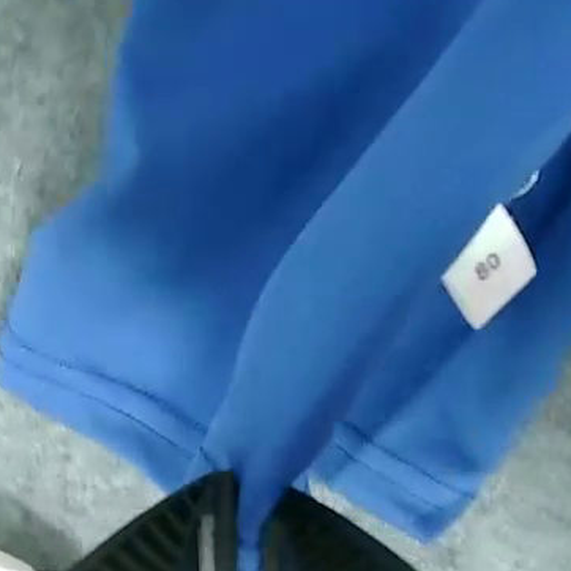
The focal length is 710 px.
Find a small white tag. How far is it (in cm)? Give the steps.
Position in the image: (492, 268)
Endpoints: (455, 301), (521, 236)
Apparent size = √((521 − 455)² + (301 − 236)²) = 93 px
Physical size ≈ 2.3 cm
Distance = focal length × physical size / apparent size = 710 × 2.3 / 93 = 17.6 cm
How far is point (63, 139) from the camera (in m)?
0.187
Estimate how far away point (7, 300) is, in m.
0.203
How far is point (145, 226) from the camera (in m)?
0.188
